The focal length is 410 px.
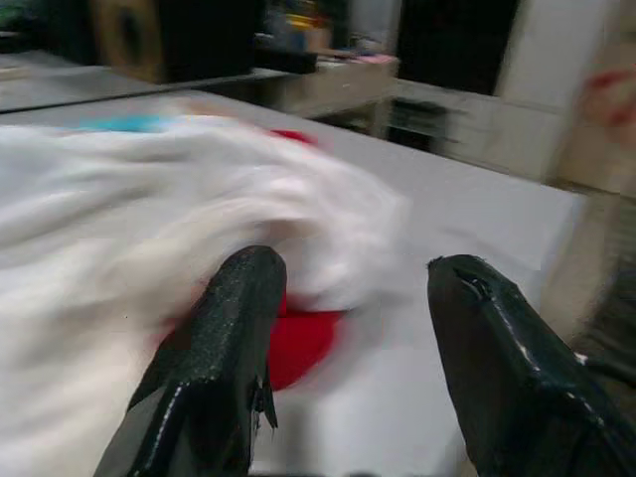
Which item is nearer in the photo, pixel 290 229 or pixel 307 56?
pixel 290 229

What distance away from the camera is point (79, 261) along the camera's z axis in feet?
0.530

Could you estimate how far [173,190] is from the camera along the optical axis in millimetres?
199

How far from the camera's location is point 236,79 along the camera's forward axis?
0.908 m

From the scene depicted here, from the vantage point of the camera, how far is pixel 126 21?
0.823 metres

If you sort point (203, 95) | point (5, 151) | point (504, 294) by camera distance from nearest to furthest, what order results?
point (504, 294), point (5, 151), point (203, 95)

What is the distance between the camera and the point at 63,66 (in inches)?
36.29

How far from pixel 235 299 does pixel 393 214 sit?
0.723ft

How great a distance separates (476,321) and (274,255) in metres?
0.049

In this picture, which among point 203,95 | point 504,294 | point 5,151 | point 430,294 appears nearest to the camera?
point 504,294

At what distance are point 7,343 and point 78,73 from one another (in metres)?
0.932

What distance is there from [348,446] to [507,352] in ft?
0.528

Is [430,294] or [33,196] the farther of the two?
[33,196]

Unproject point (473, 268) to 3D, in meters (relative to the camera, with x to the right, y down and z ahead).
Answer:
(0.032, 0.006, 0.082)

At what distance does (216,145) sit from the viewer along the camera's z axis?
0.719 feet

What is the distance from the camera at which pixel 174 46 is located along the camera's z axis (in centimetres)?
80.2

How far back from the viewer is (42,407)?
13.6 centimetres

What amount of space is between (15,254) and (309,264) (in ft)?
0.416

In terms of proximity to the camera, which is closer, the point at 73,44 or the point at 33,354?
the point at 33,354

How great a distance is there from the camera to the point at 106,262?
0.162 m

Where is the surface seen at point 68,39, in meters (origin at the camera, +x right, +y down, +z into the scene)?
(-0.603, -0.478, 0.953)

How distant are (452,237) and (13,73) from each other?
930mm

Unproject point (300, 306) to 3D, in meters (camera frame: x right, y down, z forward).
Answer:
(-0.010, 0.036, 0.208)
